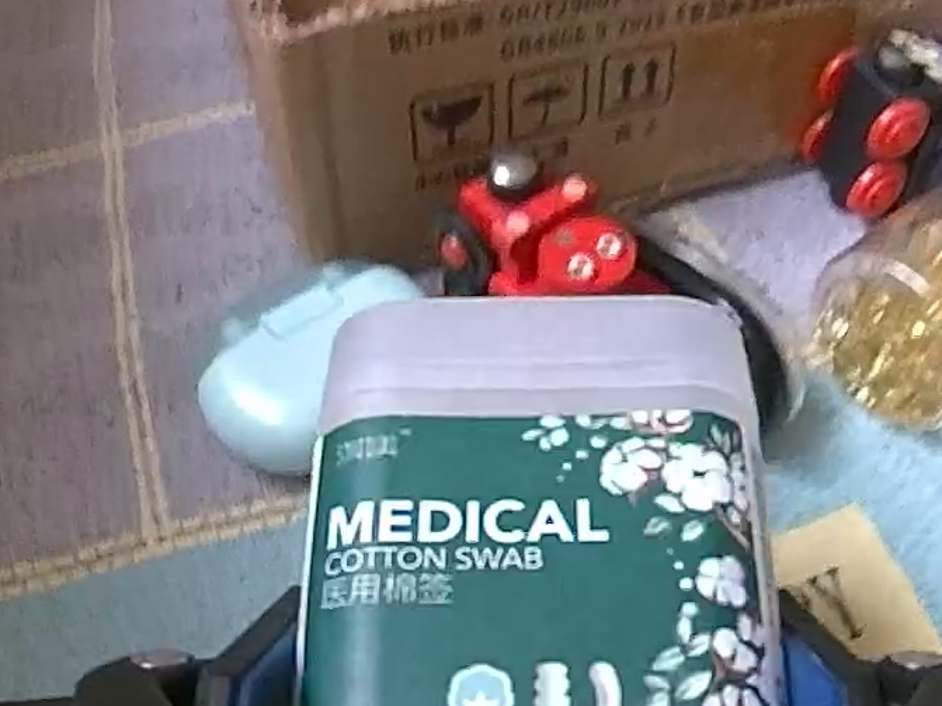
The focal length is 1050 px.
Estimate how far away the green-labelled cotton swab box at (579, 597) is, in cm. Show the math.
Actual size ≈ 5.4 cm
Edges: (302, 606), (773, 591)
Apparent size = √((773 - 302)² + (606 - 591)²) = 471 px
Depth = focal length × actual size / apparent size = 1050 × 5.4 / 471 = 12.0 cm
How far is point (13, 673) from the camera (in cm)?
19.1
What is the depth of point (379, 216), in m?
0.248
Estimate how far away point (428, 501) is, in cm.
12.0
